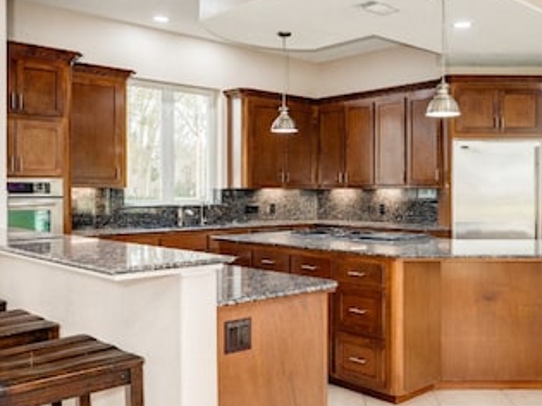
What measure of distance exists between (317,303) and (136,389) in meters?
0.75

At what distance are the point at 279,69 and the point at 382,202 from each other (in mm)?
2008

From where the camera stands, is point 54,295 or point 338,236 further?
point 338,236

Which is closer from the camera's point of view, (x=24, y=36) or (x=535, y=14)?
(x=535, y=14)

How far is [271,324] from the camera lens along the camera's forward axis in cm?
221

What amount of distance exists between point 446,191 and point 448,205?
5.9 inches

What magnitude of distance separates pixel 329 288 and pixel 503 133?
12.3 ft

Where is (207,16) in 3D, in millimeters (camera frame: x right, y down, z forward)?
(-479, -1441, 4648)

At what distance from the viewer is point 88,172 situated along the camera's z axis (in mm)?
5442

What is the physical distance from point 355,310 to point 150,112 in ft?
11.5

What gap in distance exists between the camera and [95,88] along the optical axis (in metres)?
5.48

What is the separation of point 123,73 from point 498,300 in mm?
3829

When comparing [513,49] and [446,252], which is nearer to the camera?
[446,252]

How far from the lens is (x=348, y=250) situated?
12.2ft

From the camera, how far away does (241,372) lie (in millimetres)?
2138

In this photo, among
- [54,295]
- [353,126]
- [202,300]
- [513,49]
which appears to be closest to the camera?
[202,300]

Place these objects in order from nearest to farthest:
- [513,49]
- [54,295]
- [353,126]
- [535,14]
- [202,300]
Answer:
1. [202,300]
2. [54,295]
3. [535,14]
4. [513,49]
5. [353,126]

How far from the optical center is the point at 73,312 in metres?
2.63

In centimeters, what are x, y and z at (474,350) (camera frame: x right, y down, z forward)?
(130, 94, 372)

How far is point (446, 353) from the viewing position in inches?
147

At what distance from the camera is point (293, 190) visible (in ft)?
23.8

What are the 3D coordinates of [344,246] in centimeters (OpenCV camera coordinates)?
(49, 28, 385)

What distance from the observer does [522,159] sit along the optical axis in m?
5.42
